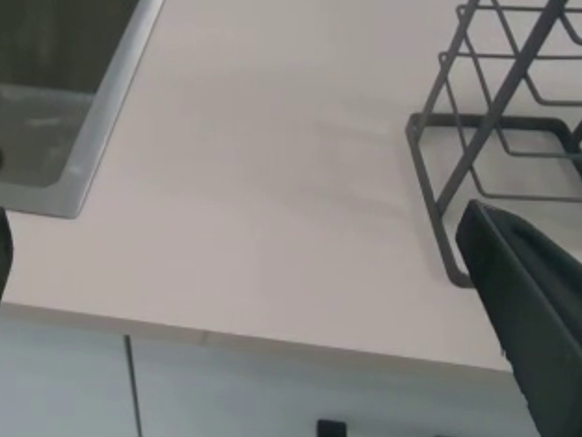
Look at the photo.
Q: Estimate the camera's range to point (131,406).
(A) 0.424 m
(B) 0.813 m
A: (A) 0.424 m
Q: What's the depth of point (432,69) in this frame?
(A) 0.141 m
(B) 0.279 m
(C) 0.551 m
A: (C) 0.551 m
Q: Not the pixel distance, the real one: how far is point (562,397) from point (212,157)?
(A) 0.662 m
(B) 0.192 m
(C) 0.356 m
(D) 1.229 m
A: (C) 0.356 m
